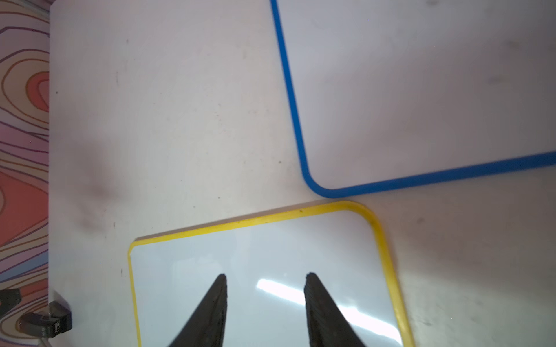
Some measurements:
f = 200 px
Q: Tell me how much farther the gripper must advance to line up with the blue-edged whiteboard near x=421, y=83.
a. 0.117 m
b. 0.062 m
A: b
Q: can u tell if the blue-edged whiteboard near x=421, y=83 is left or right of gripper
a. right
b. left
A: a
